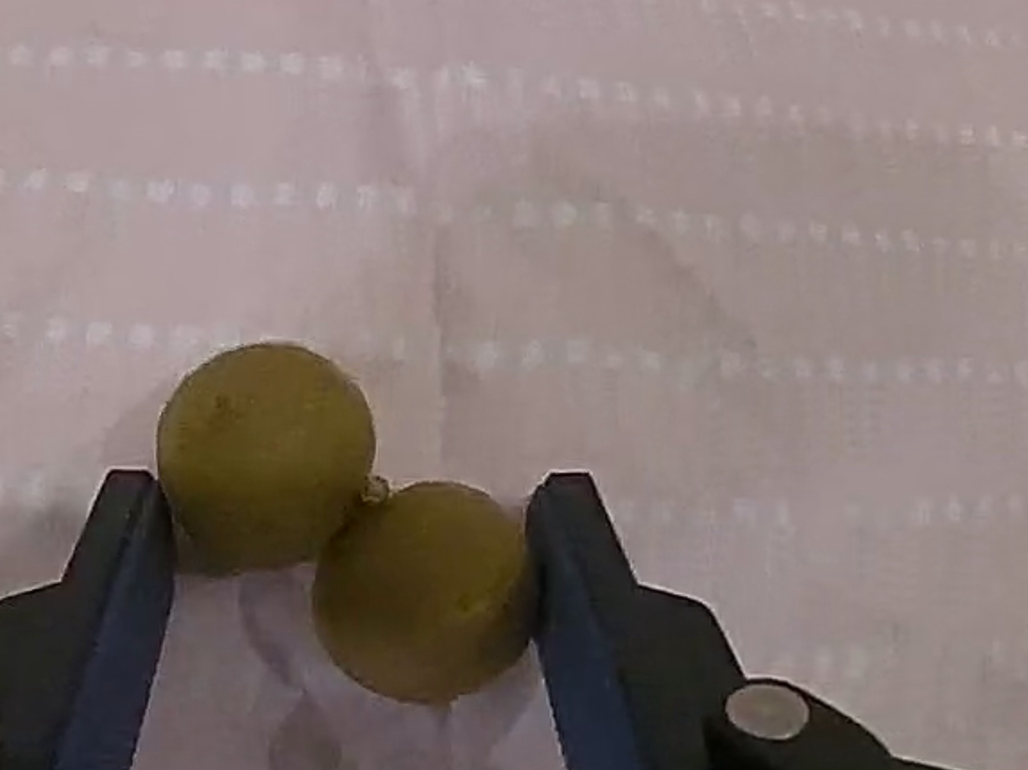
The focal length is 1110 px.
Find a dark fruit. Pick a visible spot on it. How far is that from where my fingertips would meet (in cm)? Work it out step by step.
Where the fingertips would meet: at (348, 510), depth ~ 13.1 cm
Dark fruit: at (423, 600), depth ~ 10.6 cm
Forward = object depth - fingertip depth = 10.6 - 13.1 = -2.5 cm
Right of the fingertips ~ 0.8 cm
Down from the fingertips ~ 0.3 cm
Straight-line distance = sqrt(forward**2 + right**2 + down**2) = sqrt((-2.5)**2 + 0.8**2 + 0.3**2) = 2.6 cm
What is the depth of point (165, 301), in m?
0.14
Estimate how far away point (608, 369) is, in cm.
13.8
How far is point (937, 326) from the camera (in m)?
0.14
